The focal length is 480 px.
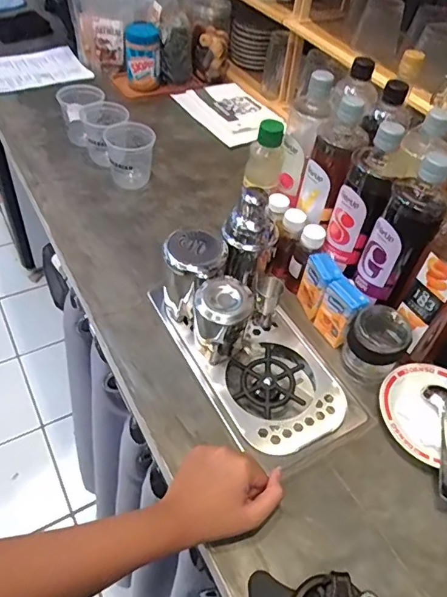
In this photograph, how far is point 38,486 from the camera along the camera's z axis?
4.998 ft

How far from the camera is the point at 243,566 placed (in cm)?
48.0

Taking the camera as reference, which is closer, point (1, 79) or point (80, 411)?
point (80, 411)

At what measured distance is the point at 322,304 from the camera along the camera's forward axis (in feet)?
2.18

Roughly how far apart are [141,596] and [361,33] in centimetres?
129.0

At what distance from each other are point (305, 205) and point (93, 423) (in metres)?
0.50

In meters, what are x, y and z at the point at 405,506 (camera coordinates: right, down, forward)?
(0.203, 0.231, 0.531)

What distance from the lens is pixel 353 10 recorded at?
92.6 centimetres

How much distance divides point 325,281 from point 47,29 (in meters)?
1.05

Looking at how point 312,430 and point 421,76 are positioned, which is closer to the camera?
point 312,430

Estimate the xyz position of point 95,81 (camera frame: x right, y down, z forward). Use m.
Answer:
(-0.292, -0.496, 1.088)

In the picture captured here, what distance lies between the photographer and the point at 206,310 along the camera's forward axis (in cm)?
61.7

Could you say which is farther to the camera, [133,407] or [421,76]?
[421,76]

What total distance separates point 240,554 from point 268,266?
0.39m

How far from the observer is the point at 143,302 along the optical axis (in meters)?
0.69

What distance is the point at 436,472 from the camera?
1.814 feet

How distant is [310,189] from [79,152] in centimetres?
50.4

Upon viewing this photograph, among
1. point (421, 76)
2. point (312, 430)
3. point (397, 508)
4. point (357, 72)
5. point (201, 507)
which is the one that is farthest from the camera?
point (421, 76)

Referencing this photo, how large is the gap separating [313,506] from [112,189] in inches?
24.77

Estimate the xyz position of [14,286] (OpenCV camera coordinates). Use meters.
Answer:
(-0.868, -0.052, 1.977)

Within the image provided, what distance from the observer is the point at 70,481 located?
5.062ft

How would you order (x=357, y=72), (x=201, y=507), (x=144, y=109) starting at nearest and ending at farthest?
1. (x=201, y=507)
2. (x=357, y=72)
3. (x=144, y=109)

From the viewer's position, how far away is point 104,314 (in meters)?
0.68
